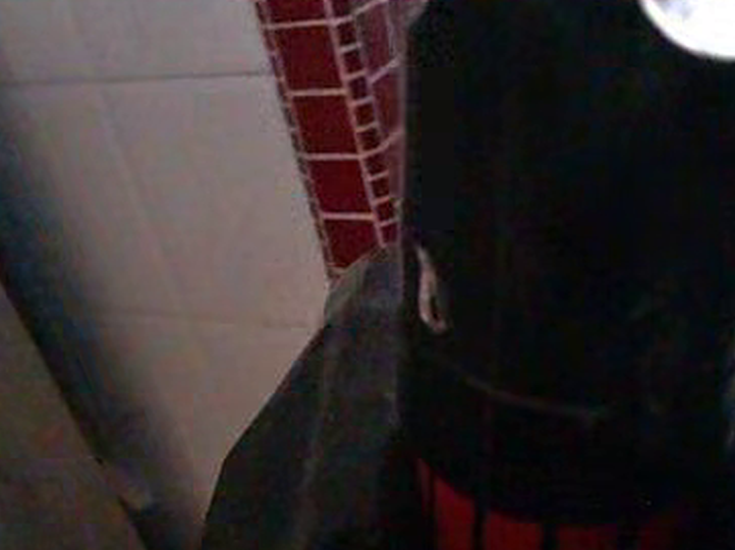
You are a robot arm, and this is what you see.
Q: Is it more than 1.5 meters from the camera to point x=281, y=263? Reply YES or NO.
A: NO
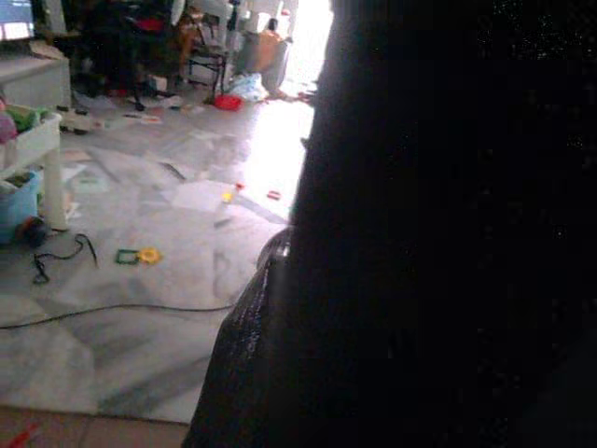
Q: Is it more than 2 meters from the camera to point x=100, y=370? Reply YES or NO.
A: NO
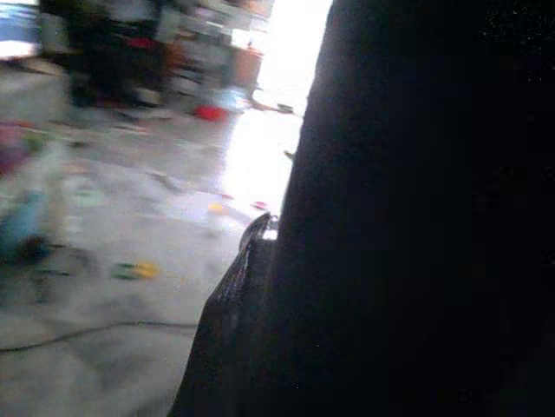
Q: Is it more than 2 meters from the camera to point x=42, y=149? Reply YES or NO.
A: NO
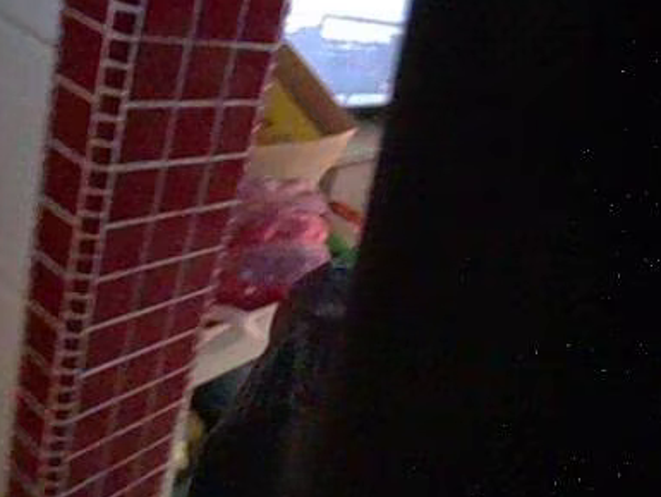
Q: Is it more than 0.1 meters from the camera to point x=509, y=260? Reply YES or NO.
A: NO
